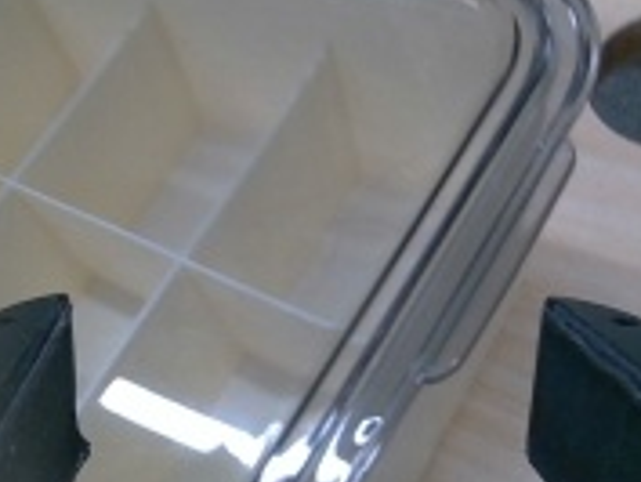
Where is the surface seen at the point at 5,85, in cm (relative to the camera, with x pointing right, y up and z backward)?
(-9.8, 4.8, -23.8)

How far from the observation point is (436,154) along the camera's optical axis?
201 millimetres

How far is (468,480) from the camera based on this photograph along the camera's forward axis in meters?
0.175

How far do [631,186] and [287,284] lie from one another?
0.089m

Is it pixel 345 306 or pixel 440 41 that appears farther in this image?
pixel 345 306

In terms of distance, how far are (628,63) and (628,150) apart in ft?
0.136

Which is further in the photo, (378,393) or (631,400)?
(378,393)

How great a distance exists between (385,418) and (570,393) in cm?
2.6

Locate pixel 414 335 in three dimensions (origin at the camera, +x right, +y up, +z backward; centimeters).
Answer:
(1.3, -1.4, -11.3)

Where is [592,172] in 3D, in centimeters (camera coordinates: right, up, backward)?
(6.9, 1.7, -21.2)

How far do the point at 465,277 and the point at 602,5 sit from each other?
0.155 metres

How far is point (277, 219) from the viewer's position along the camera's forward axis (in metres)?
0.194

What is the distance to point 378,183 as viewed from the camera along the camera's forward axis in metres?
0.220

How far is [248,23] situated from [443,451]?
11.2cm

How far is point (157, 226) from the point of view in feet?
0.755

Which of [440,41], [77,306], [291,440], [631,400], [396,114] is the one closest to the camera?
[631,400]

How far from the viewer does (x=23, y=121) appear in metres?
0.245

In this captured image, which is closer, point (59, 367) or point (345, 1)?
point (59, 367)

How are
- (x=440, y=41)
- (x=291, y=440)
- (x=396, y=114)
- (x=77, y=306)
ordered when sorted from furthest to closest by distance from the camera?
(x=77, y=306), (x=396, y=114), (x=440, y=41), (x=291, y=440)

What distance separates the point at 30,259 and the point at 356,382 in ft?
0.397

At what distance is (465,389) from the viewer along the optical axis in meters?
0.183

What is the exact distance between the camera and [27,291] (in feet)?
0.651

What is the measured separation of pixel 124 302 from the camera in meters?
0.216
